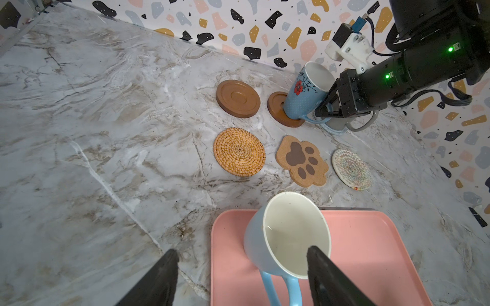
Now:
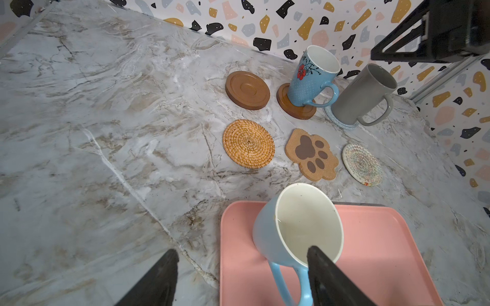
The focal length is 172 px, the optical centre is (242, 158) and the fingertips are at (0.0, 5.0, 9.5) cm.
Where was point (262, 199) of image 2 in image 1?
[253, 207]
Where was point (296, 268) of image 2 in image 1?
[285, 277]
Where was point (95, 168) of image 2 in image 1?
[82, 181]
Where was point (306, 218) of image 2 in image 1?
[295, 225]
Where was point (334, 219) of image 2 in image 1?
[322, 226]
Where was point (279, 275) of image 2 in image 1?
[270, 284]
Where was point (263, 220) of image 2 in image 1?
[253, 229]
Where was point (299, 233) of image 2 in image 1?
[289, 240]
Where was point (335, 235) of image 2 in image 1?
[324, 242]
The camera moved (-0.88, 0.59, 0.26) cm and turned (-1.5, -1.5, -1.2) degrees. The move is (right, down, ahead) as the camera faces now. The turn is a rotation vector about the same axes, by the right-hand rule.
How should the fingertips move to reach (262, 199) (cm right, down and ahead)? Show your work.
Same point in image 1: (253, 207)
Lens distortion: small
Corrected for the turn = (253, 207) rotated by (1.5, 1.5, 1.2) degrees = (256, 203)
Disparity in x = 256 − 262 = -6 px, too small to triangulate
Estimated depth ≈ 29.5 cm
Right of the camera ≈ 3.4 cm
Down from the camera ≈ 6.5 cm
From the fingertips = (right, down, depth) − fingertips = (3.4, 6.5, 29.5) − (0.0, 5.0, 9.5) = (3.4, 1.5, 20.0) cm
If I closed now, would that point be between the fingertips? no
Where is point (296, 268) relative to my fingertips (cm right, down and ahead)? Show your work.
Same point in image 1: (285, 277)
Lens distortion: small
Corrected for the turn = (285, 277) rotated by (1.5, 1.5, 1.2) degrees = (287, 272)
Disparity in x = 287 − 296 = -9 px, too small to triangulate
Estimated depth ≈ 17.0 cm
Right of the camera ≈ 5.4 cm
Down from the camera ≈ 10.1 cm
From the fingertips = (right, down, depth) − fingertips = (5.4, 10.1, 17.0) − (0.0, 5.0, 9.5) = (5.4, 5.1, 7.5) cm
If I closed now, would that point be between the fingertips? no
